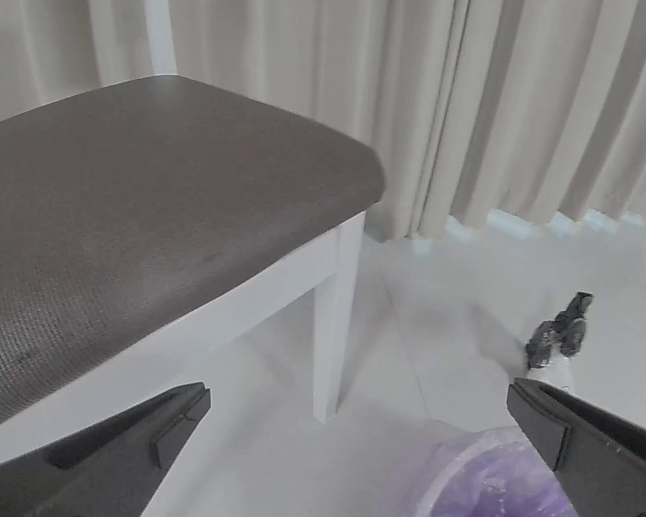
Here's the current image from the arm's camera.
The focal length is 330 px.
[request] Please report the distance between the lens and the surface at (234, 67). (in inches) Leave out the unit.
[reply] 21.2
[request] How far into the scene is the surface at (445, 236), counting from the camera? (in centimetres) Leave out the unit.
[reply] 84.7
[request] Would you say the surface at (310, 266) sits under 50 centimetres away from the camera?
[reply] yes
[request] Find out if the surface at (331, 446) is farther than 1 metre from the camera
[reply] no
